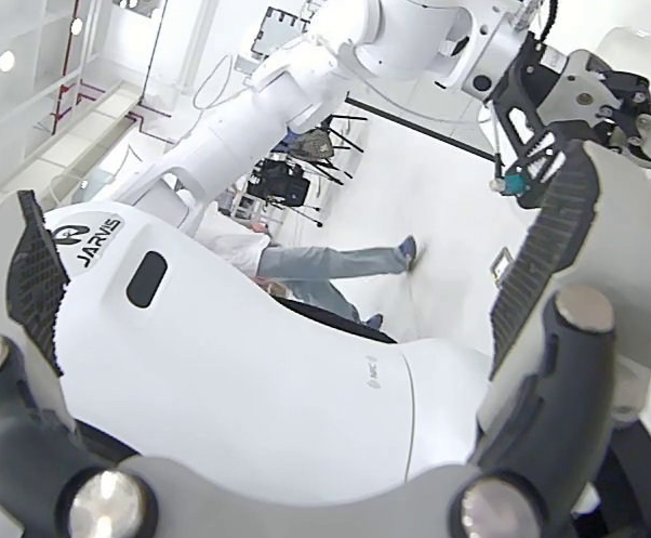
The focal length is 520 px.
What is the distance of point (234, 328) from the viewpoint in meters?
0.463

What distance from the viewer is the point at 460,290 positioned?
2523mm

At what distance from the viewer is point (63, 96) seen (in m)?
6.158

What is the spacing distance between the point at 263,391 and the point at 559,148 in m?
0.287

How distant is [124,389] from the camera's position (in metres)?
0.388

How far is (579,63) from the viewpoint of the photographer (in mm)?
381

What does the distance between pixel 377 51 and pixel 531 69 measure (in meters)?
0.124

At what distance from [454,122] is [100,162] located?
6.004 meters

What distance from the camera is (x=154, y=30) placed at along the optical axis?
5981 millimetres

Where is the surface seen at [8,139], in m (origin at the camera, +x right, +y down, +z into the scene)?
(-3.640, -1.422, 5.569)

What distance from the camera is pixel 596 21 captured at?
0.633m

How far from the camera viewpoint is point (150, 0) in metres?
5.818

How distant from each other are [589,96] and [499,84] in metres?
0.072

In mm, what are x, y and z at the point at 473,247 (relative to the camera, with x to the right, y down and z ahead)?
(667, -96, 2502)

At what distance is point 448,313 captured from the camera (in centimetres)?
258.3

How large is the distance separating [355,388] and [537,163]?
254 millimetres

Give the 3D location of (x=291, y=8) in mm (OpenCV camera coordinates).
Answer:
(-472, -3021, 5674)
